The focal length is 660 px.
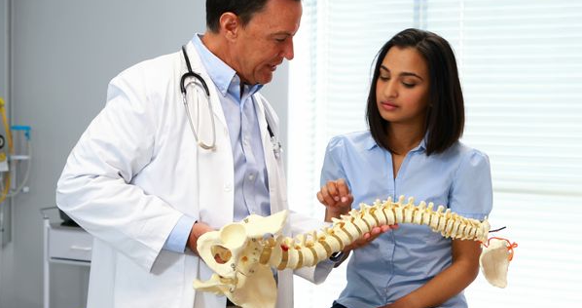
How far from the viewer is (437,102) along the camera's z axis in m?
1.71

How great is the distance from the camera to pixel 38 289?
3548 millimetres

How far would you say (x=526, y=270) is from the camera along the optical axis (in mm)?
2736

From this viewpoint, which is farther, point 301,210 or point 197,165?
point 301,210

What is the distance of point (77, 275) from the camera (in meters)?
3.45

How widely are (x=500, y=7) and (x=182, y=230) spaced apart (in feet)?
6.24

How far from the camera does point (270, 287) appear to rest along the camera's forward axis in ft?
4.20

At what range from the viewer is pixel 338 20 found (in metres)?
2.99

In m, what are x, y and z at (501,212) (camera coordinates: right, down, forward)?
(0.89, 0.25, 2.78)

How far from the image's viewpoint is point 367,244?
1.72m

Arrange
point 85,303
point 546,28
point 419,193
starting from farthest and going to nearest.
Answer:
point 85,303 → point 546,28 → point 419,193

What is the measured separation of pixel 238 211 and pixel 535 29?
1.72 m

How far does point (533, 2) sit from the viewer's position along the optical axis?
2687mm

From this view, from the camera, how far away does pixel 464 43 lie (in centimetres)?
280

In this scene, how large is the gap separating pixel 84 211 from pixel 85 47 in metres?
2.13

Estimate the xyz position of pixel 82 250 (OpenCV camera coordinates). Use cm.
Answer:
(-94, 43, 296)

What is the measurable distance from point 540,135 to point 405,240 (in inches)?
50.1

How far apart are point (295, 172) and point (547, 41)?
122cm

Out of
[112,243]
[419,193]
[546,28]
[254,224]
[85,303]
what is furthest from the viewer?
[85,303]

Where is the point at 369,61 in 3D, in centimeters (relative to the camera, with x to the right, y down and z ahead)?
(35, -41, 295)

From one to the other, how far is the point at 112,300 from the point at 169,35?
1.89 meters

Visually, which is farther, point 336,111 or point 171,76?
point 336,111

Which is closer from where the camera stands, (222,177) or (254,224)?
(254,224)
